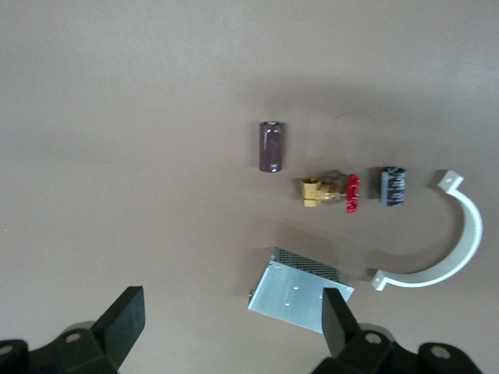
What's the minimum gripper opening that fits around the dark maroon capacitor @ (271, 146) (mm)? From the image, the width of the dark maroon capacitor @ (271, 146) is estimated at 32 millimetres.
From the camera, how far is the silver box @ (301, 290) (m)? The silver box @ (301, 290) has a depth from the camera of 0.441 metres.
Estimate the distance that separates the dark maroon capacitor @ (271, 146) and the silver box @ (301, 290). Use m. Between the dark maroon capacitor @ (271, 146) and the silver box @ (301, 290), the distance is 0.216 metres.
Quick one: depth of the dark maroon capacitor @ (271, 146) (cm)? The range from the camera to the dark maroon capacitor @ (271, 146) is 37.9 centimetres.
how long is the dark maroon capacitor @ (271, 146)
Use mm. End to end, the dark maroon capacitor @ (271, 146) spans about 64 millimetres.
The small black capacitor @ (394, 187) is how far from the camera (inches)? The small black capacitor @ (394, 187) sits 15.2 inches from the camera.
